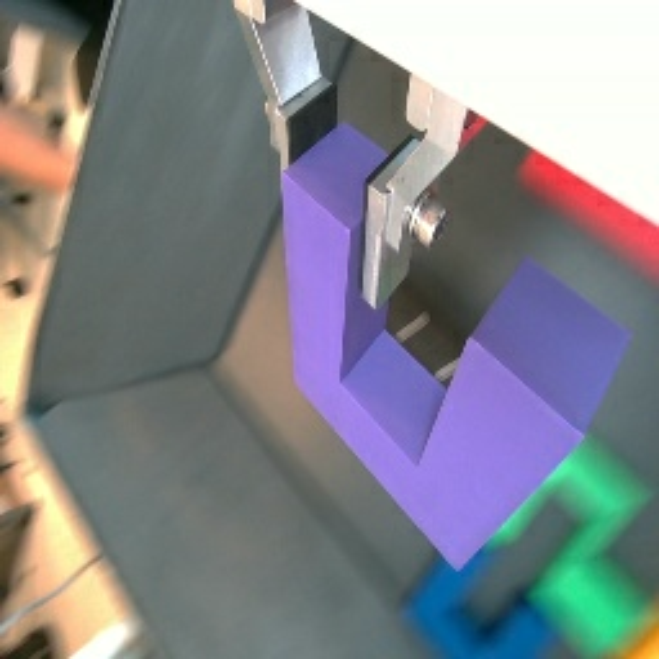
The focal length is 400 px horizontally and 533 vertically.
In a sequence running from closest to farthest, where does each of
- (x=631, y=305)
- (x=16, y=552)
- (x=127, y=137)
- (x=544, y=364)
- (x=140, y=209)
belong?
(x=544, y=364) → (x=631, y=305) → (x=127, y=137) → (x=140, y=209) → (x=16, y=552)

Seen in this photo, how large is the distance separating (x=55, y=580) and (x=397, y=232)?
2174 mm

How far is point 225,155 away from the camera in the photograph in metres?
0.45

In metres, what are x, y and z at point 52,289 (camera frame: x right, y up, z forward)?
(-0.281, 0.031, 0.416)

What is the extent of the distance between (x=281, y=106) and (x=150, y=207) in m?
0.35

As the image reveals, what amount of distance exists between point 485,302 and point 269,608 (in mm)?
333

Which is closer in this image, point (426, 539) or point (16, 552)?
point (426, 539)

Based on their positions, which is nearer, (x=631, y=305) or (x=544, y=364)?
(x=544, y=364)

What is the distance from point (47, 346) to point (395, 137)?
419mm

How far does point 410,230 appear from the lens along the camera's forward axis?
4.53 inches

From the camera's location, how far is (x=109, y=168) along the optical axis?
1.258ft

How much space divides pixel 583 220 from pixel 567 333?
305mm

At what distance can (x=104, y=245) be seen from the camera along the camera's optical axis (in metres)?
0.42

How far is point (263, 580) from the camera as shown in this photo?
0.45m

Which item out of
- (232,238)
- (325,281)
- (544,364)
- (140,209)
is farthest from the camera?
(232,238)

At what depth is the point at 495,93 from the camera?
0.224ft

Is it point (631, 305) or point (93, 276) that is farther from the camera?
point (93, 276)

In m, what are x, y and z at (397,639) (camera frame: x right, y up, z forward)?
(0.082, -0.253, 0.432)

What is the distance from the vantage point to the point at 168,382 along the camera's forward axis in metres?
0.53

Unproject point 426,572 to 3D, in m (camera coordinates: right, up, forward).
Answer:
(0.112, -0.198, 0.432)

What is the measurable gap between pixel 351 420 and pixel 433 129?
3.98 inches

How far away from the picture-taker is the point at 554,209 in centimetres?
35.9

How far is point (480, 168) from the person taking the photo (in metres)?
0.39
